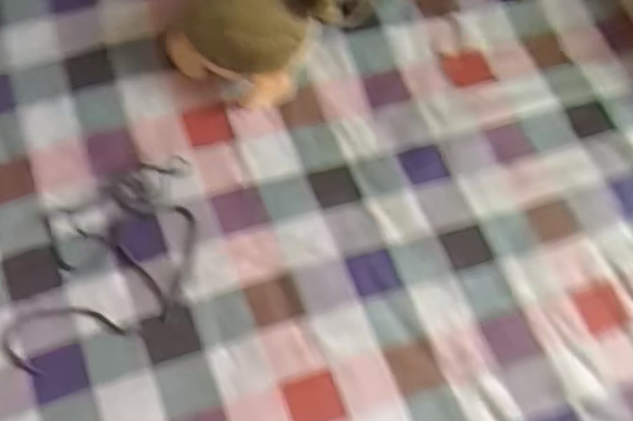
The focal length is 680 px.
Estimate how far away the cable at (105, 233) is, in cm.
66.3
